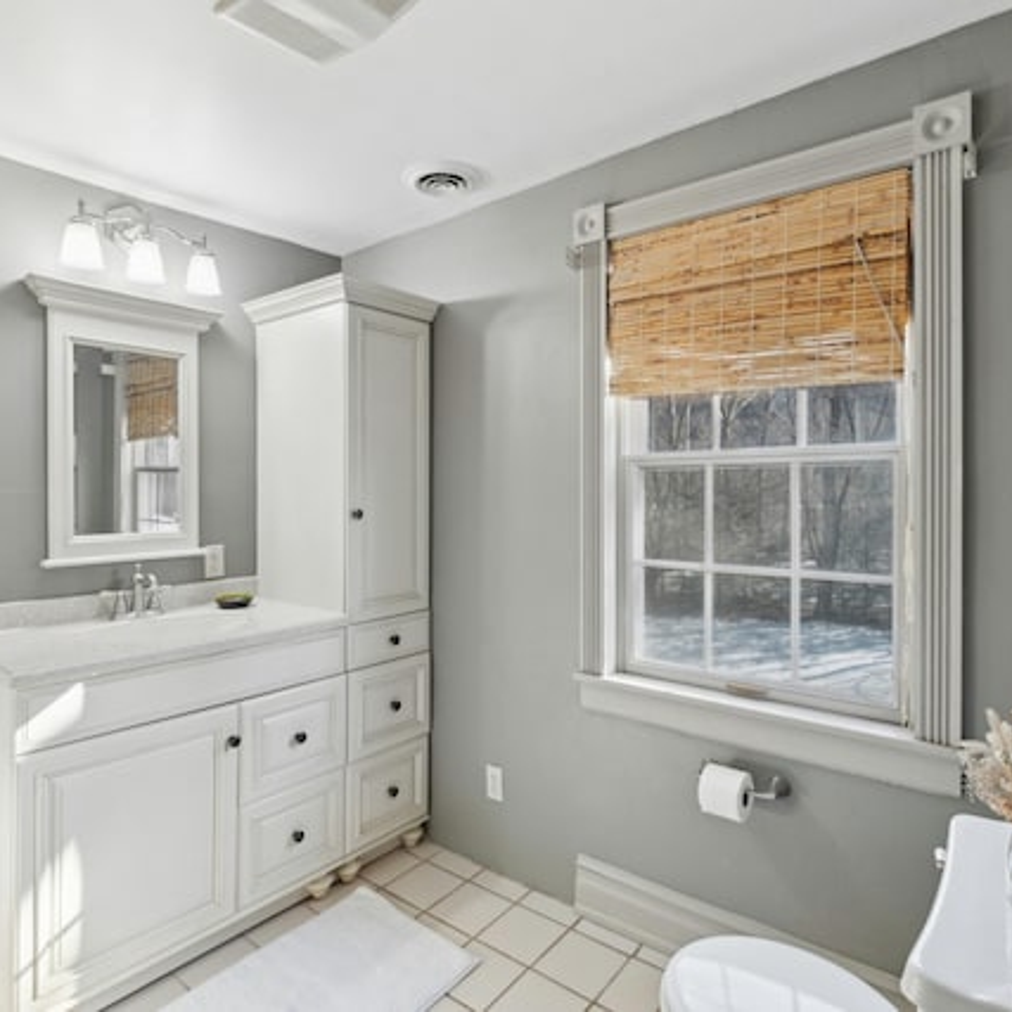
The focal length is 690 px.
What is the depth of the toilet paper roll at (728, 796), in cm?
180.8
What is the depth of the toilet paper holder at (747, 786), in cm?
179.5
